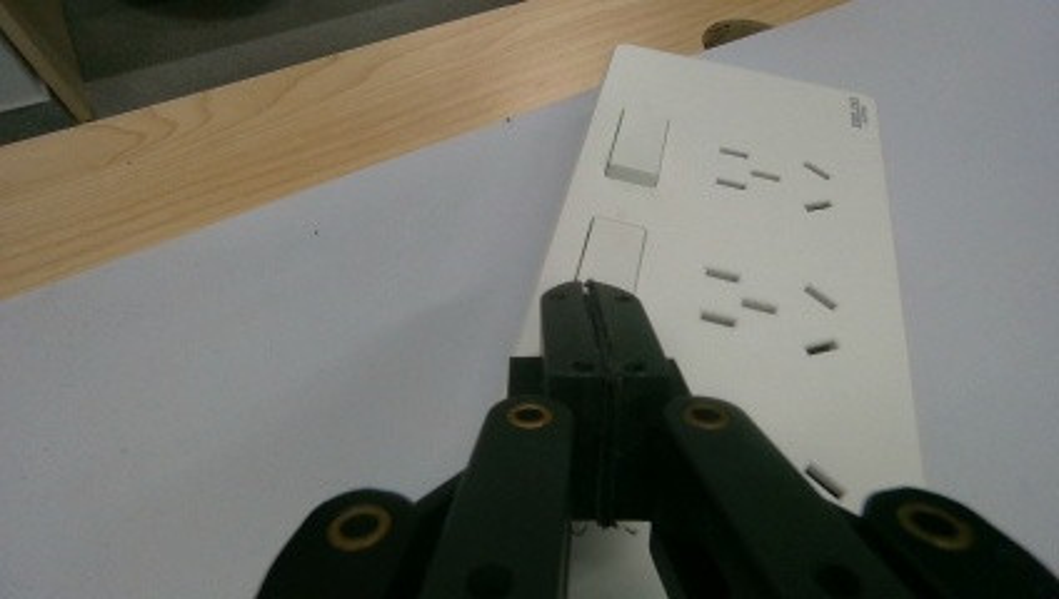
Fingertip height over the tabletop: 3 centimeters
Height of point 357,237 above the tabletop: 0 centimeters
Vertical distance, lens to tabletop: 13 centimeters
